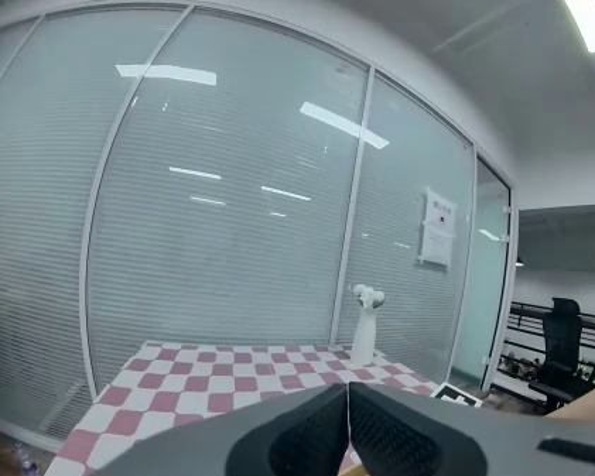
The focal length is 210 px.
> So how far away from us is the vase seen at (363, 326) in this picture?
Approximately 741 mm.
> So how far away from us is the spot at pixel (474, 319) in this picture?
Approximately 1379 mm.
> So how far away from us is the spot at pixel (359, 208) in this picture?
Approximately 1042 mm.
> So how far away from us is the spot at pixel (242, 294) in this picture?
Approximately 854 mm.
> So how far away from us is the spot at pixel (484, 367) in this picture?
Approximately 1416 mm.
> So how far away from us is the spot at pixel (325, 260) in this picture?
Approximately 968 mm.
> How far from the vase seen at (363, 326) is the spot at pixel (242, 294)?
Approximately 505 mm.
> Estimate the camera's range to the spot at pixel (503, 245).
Approximately 1602 mm.
